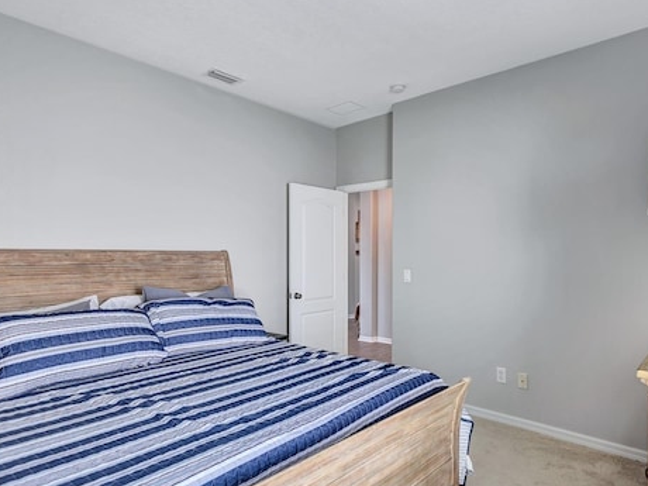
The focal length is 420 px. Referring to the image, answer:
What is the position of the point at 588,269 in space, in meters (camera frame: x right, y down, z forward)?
(1.73, 0.18, 2.61)

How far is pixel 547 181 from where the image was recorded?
9.23 ft

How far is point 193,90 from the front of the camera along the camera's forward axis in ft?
11.3

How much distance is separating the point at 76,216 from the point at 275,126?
1850mm

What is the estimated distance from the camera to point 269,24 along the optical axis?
2568mm

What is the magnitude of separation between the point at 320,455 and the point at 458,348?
223cm

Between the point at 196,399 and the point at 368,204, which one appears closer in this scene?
the point at 196,399

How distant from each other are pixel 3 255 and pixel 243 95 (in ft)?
6.80

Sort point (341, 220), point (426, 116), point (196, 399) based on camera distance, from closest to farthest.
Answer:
point (196, 399)
point (426, 116)
point (341, 220)

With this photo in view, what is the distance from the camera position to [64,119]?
2818 millimetres

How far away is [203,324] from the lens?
107 inches

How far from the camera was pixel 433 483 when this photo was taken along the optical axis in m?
1.88

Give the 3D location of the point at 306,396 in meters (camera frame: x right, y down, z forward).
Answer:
(-0.07, 0.64, 1.75)

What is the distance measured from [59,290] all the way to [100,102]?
1247 millimetres

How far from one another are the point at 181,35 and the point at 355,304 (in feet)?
18.6

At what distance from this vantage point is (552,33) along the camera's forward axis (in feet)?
8.23

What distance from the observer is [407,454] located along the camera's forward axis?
1.73 metres

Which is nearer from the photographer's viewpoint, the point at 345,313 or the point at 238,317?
the point at 238,317

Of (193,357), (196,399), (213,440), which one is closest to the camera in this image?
(213,440)

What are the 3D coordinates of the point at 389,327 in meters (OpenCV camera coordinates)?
(0.95, 1.21, 5.94)

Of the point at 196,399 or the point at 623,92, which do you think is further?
the point at 623,92

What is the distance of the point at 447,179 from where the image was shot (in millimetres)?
3401

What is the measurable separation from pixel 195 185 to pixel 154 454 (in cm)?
244
